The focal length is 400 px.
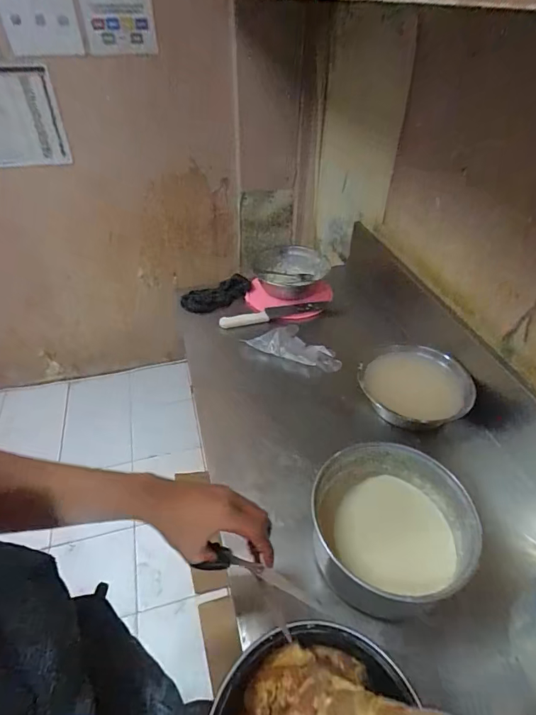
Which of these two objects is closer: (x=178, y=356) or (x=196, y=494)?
(x=196, y=494)

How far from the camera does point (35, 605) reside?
282 mm

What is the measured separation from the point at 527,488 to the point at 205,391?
78.3 cm

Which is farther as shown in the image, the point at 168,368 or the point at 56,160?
the point at 168,368

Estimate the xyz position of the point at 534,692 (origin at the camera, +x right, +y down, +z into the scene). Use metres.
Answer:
(0.349, 0.438, 0.529)

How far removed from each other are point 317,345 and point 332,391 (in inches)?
5.14

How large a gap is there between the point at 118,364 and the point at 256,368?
4.632 feet

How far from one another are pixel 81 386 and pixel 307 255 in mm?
1629

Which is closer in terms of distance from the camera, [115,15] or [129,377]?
[115,15]

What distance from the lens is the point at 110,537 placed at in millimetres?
1516

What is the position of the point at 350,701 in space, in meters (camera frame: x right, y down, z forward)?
(0.087, 0.360, 0.423)

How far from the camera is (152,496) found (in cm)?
45.7

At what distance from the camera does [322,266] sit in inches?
48.81

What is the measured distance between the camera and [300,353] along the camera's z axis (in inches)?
40.21

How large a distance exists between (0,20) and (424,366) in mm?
1690

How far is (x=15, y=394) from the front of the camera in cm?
222.8

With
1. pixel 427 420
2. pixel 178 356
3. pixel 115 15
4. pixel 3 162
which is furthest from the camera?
pixel 178 356

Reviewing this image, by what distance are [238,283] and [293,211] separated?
2.165ft

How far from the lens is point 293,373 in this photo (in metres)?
1.016

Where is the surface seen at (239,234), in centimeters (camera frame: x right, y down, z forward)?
(-13.3, -57.1, 187.7)

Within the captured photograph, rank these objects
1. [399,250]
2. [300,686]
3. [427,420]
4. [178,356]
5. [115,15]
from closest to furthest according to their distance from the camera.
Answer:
[300,686], [427,420], [399,250], [115,15], [178,356]

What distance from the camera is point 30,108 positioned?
4.617ft

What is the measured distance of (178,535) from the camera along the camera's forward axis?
0.448 m
